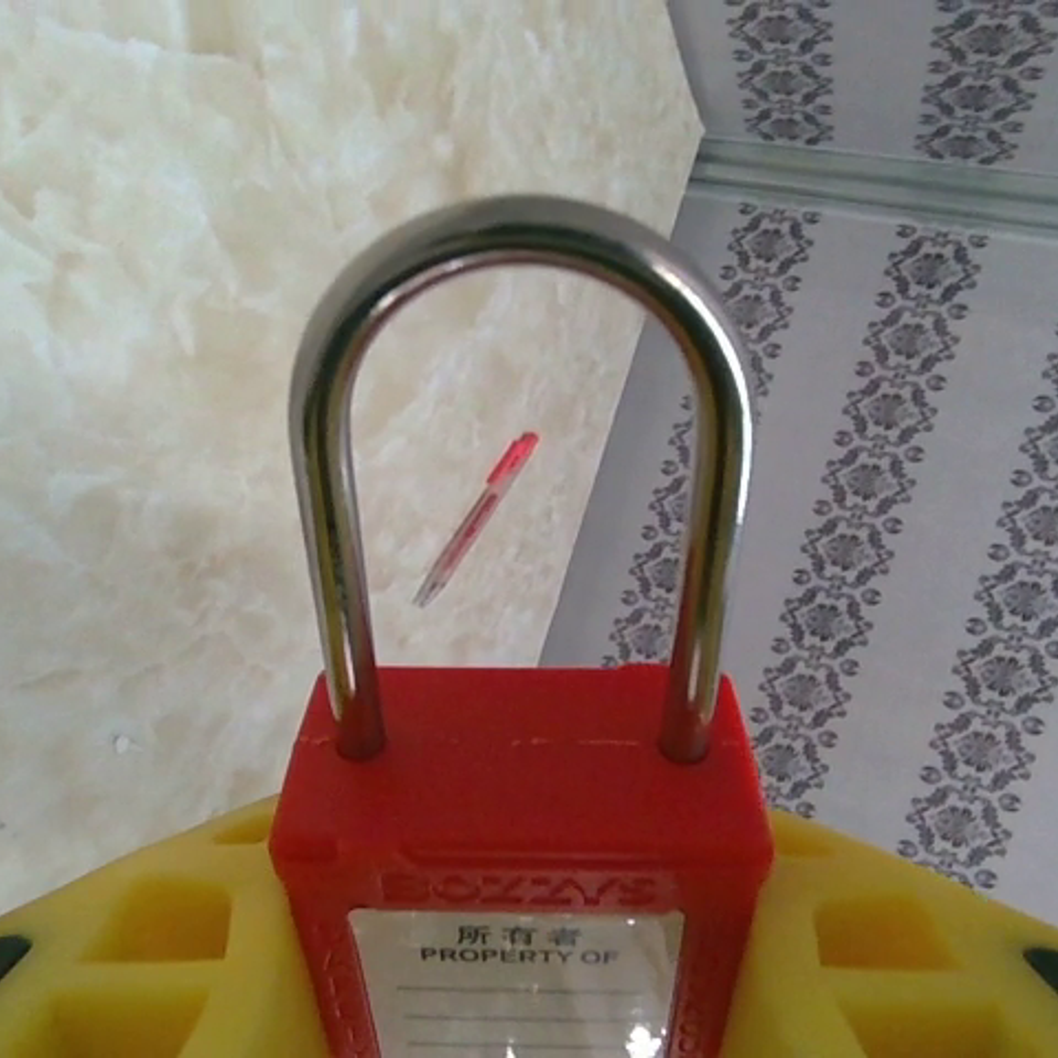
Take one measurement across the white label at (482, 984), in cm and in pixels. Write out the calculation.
Actual size ≈ 2.6 cm
Endpoints: (366, 984), (673, 984)
Apparent size = 673 - 366 = 307 px
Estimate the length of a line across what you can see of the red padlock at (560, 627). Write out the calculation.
Actual size ≈ 3.2 cm
Endpoints: (320, 627), (721, 627)
Apparent size = 721 - 320 = 401 px
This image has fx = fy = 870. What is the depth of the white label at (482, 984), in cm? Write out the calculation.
Distance from the camera = focal length × actual size / apparent size = 870 × 2.6 / 307 = 7.4 cm
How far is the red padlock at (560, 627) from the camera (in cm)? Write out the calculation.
Distance from the camera = focal length × actual size / apparent size = 870 × 3.2 / 401 = 6.9 cm
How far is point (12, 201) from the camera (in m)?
0.220
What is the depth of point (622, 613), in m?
0.757
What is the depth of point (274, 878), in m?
0.070
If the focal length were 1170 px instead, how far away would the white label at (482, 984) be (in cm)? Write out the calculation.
Distance from the camera = focal length × actual size / apparent size = 1170 × 2.6 / 307 = 9.9 cm
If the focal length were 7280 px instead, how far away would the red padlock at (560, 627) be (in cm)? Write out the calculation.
Distance from the camera = focal length × actual size / apparent size = 7280 × 3.2 / 401 = 58.1 cm
